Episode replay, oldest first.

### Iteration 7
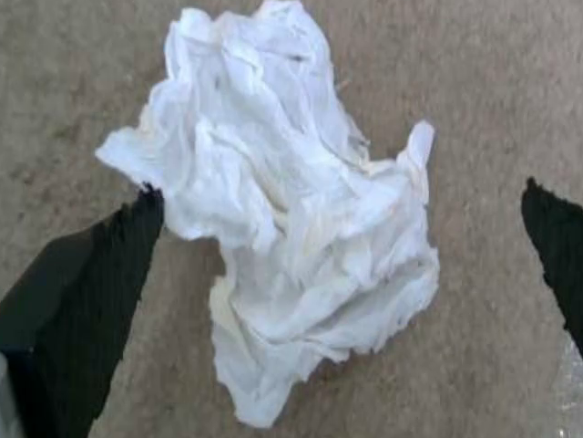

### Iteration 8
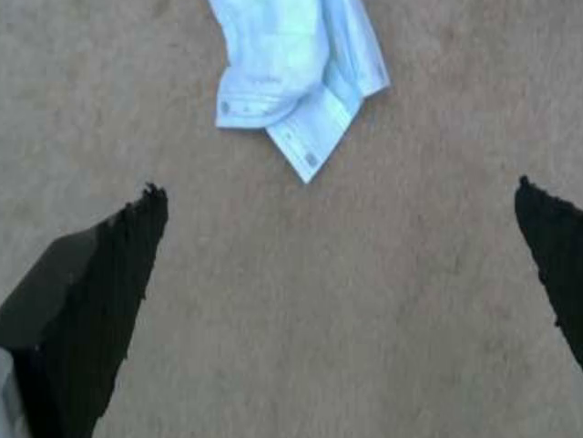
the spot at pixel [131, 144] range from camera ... 12 in
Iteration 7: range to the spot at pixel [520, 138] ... 7 in
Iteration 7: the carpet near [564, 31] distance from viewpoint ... 8 in
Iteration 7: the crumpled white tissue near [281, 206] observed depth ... 6 in
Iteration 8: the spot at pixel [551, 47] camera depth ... 11 in
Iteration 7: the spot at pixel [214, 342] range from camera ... 6 in
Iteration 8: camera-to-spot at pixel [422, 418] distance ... 11 in
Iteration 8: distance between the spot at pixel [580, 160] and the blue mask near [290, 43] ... 8 in
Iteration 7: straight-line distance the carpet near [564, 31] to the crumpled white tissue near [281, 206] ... 6 in
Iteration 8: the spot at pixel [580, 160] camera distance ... 11 in
